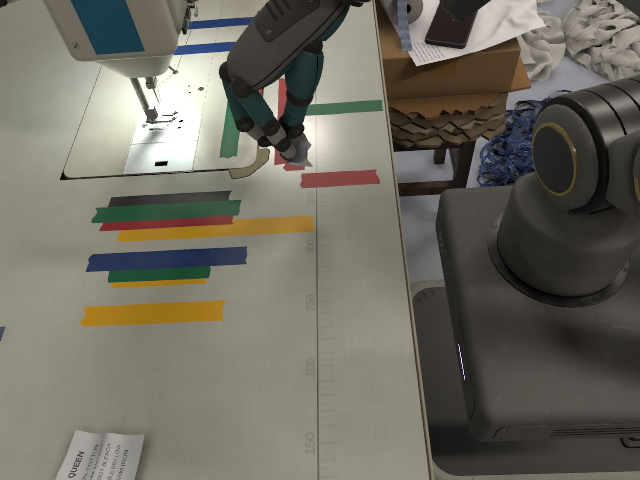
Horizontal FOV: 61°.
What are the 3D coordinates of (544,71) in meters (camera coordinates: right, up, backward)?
(0.688, 0.516, -1.653)

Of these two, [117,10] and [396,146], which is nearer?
[117,10]

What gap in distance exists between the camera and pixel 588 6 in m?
1.772

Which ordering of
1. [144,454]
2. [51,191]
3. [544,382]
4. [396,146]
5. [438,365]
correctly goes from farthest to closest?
1. [396,146]
2. [438,365]
3. [544,382]
4. [51,191]
5. [144,454]

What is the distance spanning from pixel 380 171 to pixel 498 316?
0.214m

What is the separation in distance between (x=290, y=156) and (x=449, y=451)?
60.3 cm

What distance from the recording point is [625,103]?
42.9 centimetres

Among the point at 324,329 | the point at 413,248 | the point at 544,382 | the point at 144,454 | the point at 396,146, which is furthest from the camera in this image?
the point at 413,248

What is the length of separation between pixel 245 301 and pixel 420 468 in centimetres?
16.5

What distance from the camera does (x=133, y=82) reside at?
18.64 inches

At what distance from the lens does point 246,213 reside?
44.8 centimetres

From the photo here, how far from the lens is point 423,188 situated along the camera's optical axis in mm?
1234

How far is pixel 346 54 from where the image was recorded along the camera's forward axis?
1.851 ft

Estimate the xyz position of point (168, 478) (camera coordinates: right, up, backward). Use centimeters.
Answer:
(-9.2, -14.6, -32.9)

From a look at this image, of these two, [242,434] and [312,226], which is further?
[312,226]

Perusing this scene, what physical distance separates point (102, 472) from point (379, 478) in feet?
0.555

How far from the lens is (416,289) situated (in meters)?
0.983

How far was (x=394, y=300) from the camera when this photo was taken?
0.390m

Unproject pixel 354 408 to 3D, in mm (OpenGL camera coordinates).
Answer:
(22, -108, -346)

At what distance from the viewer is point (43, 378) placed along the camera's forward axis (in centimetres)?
37.4

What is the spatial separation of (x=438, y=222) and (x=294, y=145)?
32.9 cm

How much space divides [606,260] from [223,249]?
1.162 ft

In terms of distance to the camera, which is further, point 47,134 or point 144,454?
point 47,134
